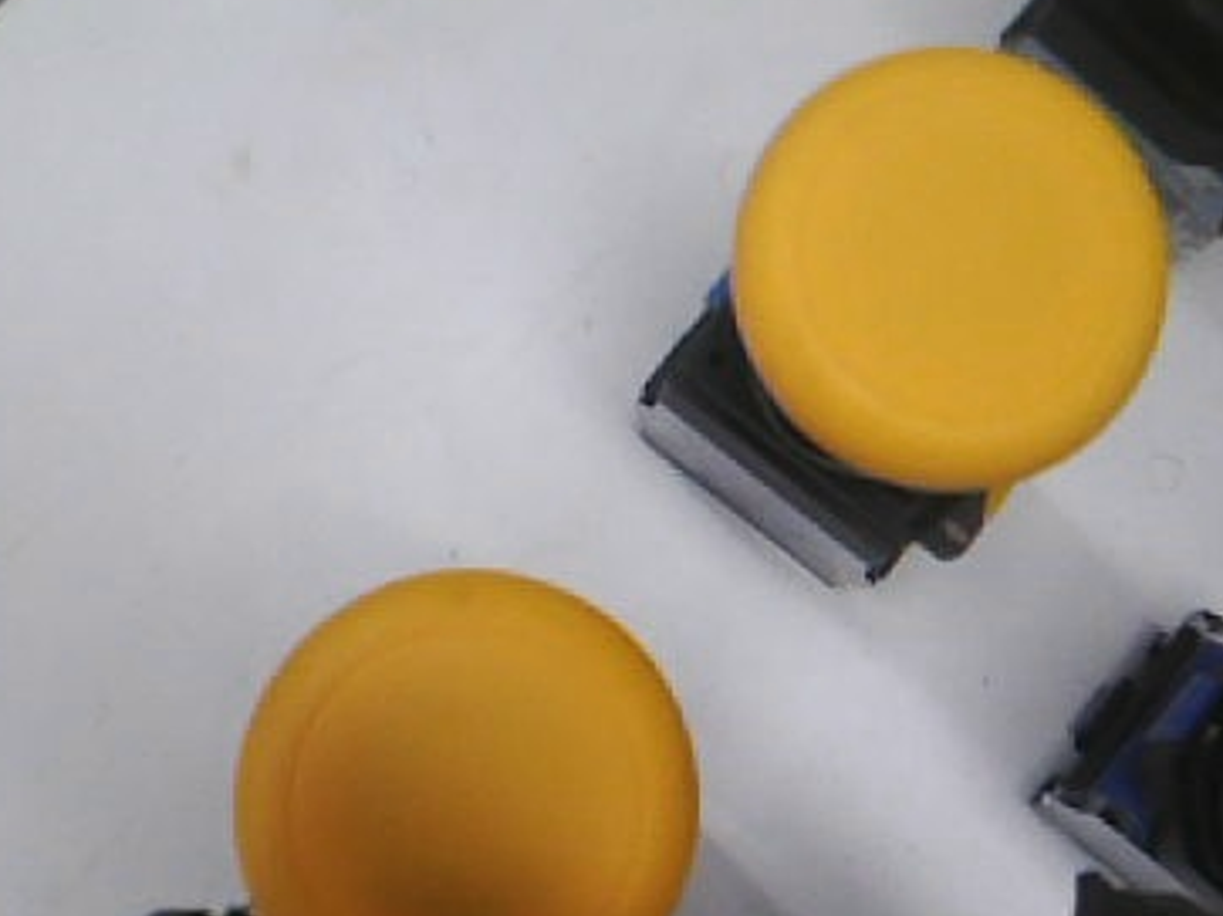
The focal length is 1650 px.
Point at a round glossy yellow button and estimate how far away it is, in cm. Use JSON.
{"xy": [951, 261], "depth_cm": 14.2}
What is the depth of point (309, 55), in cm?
21.4
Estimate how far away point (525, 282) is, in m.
0.215
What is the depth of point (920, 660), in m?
0.215
